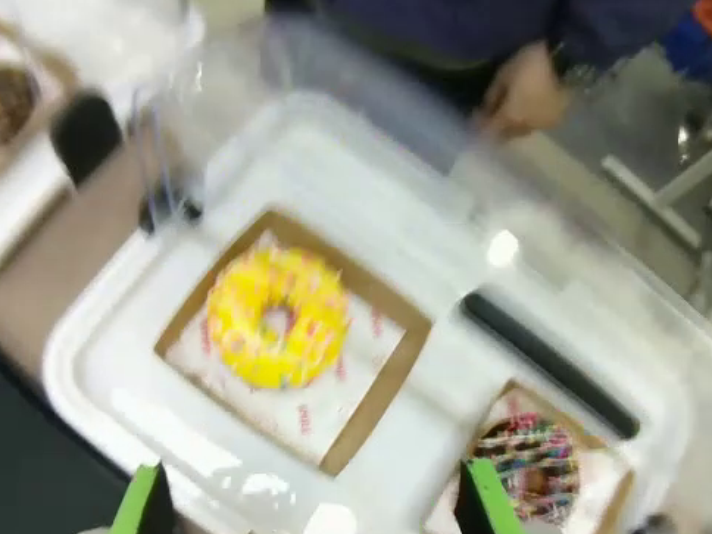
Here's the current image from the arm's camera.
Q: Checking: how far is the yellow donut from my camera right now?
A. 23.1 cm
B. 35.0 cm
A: B
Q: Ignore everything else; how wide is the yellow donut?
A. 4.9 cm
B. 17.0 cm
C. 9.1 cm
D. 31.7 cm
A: C
